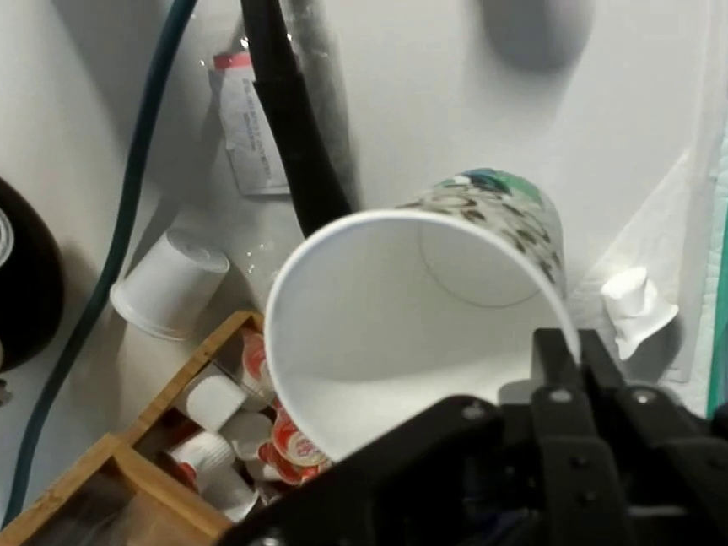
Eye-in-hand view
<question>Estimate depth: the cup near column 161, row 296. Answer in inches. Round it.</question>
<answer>13 in</answer>
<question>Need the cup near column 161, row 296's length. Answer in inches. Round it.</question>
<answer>2 in</answer>
